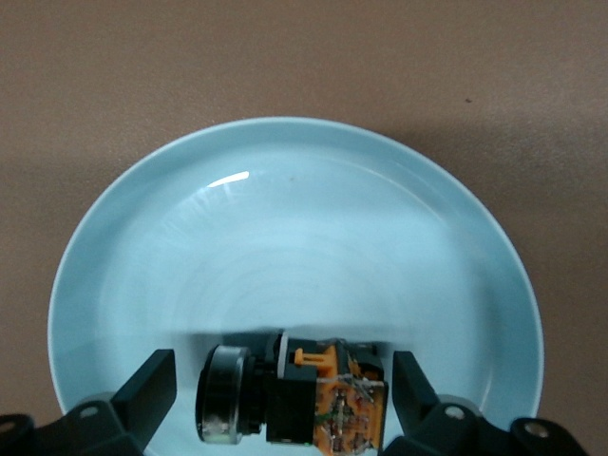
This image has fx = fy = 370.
the orange switch at (304, 400) → the light-blue plate at (286, 210) length	7cm
point (190, 423) observed depth	16cm
the orange switch at (304, 400) z-depth	13cm
the light-blue plate at (286, 210) depth estimate	14cm
Euclidean point (134, 64)–point (190, 423)	15cm
point (134, 64) camera distance	14cm
range point (215, 214) to point (545, 282)	13cm
depth to point (556, 225)	14cm
